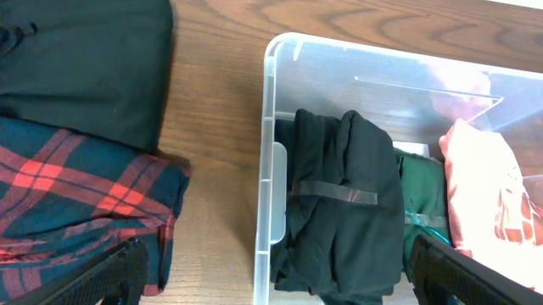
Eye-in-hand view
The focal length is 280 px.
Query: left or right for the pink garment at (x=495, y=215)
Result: The answer is right.
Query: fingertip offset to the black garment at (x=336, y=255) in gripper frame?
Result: 54 mm to the right, 110 mm down and 101 mm forward from the fingertips.
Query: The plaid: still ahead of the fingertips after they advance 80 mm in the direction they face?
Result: Yes.
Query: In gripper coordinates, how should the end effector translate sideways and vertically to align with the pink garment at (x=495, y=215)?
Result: Aligning the claw with the pink garment at (x=495, y=215) in the gripper's own frame takes 246 mm to the right and 124 mm down.
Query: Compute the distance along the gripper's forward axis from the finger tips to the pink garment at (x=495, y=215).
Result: Roughly 171 mm ahead of the tips.
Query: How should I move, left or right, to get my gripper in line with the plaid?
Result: Should be left.
